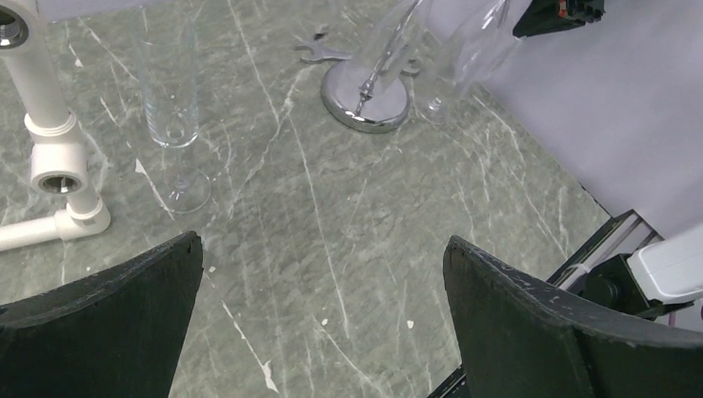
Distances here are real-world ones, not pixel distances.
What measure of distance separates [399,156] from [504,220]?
185 mm

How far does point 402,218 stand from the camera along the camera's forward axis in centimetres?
57.8

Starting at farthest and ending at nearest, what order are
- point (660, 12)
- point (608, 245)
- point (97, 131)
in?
point (608, 245) > point (660, 12) > point (97, 131)

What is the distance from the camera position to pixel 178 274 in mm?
125

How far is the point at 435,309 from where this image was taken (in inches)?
20.58

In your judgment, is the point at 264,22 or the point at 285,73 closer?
the point at 285,73

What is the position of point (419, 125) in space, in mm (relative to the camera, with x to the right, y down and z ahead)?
(112, -122, 681)

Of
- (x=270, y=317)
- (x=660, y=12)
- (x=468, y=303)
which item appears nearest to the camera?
(x=468, y=303)

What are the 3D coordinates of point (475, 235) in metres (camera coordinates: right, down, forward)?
(0.179, 0.053, 0.599)

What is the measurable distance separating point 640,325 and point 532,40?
2.495ft

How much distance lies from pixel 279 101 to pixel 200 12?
8.59 inches

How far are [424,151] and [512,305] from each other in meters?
0.575

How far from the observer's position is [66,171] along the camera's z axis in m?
0.303

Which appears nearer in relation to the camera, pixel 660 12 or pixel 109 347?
pixel 109 347

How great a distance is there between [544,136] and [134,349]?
2.656ft

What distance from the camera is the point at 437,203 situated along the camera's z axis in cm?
60.9

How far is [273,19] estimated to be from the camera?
0.708 m

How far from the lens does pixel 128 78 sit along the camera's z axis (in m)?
0.563

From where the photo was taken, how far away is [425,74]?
2.459ft

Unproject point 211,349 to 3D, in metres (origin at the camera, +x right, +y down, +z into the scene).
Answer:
(-0.146, 0.158, 0.426)

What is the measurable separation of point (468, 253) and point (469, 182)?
545 mm

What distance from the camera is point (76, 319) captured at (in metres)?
0.077
